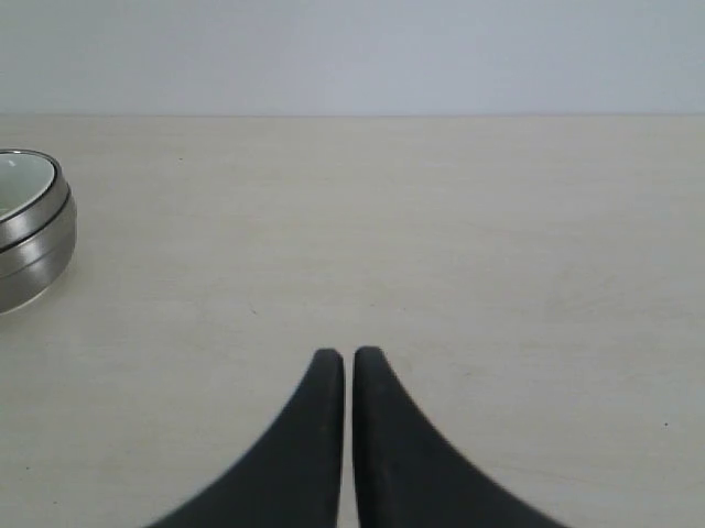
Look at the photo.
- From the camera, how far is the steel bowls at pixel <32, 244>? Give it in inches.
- 14.3 in
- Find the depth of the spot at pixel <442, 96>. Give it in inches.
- 25.3 in
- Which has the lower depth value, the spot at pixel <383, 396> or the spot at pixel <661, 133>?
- the spot at pixel <383, 396>
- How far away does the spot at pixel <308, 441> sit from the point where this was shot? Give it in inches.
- 3.1 in
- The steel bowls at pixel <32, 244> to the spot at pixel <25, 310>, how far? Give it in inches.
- 2.4 in
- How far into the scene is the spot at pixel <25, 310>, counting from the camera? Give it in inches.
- 15.5 in
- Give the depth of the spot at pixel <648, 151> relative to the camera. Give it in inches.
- 22.4 in
